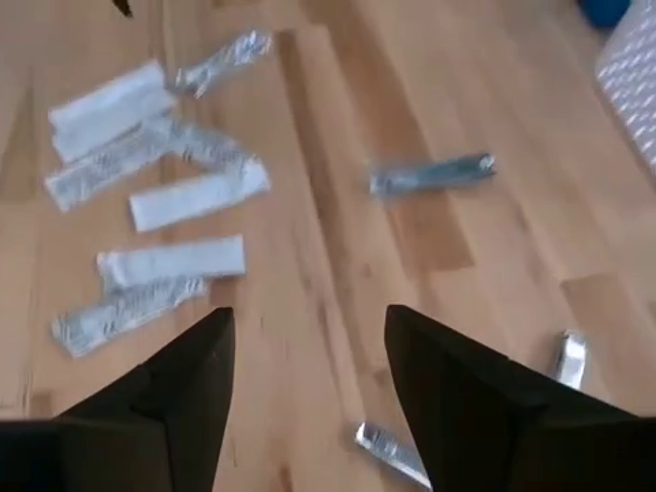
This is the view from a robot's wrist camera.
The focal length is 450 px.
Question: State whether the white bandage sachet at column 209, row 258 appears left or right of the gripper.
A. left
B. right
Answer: A.

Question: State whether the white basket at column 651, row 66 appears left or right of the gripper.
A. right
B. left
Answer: A.

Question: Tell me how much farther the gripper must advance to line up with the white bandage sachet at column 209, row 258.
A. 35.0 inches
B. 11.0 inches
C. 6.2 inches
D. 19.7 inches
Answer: C.

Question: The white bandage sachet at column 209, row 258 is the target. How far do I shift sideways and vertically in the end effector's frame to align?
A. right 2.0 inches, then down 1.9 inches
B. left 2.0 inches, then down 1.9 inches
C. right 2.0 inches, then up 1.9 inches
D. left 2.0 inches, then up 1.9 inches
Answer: B.

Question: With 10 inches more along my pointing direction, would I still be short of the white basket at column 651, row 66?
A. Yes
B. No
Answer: B.

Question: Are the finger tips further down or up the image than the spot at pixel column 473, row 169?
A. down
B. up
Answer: A.

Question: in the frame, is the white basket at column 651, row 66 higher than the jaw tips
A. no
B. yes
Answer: B.

